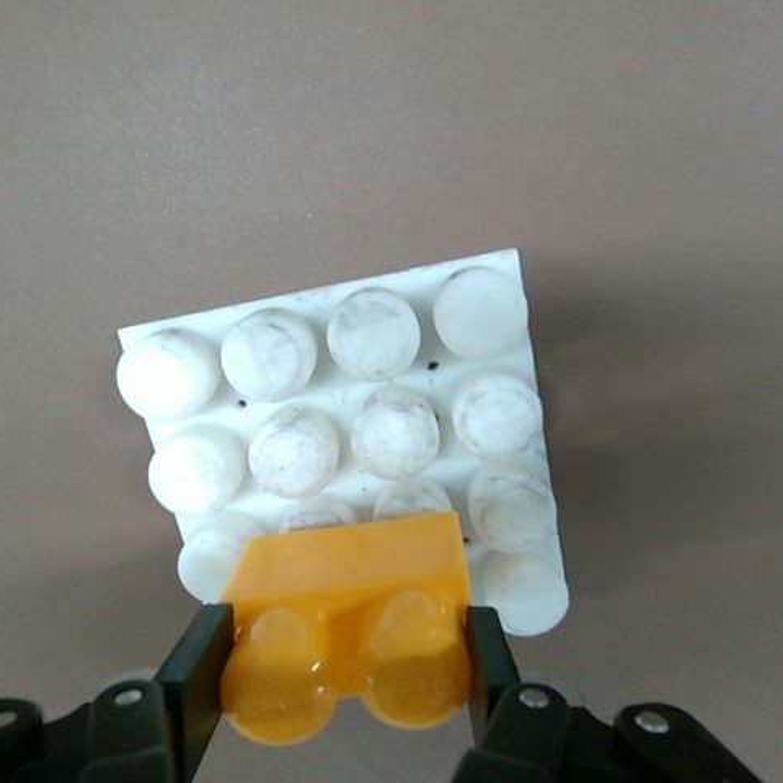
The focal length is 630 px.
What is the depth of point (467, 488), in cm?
20.9
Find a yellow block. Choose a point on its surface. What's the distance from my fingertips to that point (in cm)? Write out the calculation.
Where the fingertips would meet: pixel (348, 637), depth ≈ 16.4 cm
Yellow block: pixel (348, 610), depth ≈ 15.4 cm
Forward = object depth - fingertip depth = 15.4 - 16.4 = -1.0 cm
Right of the fingertips ≈ 0.1 cm
Down from the fingertips ≈ -1.0 cm
Straight-line distance = √(forward² + right² + down²) = √((-1.0)² + 0.1² + (-1.0)²) = 1.4 cm
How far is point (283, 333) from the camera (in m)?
0.188
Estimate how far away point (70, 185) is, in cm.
19.5
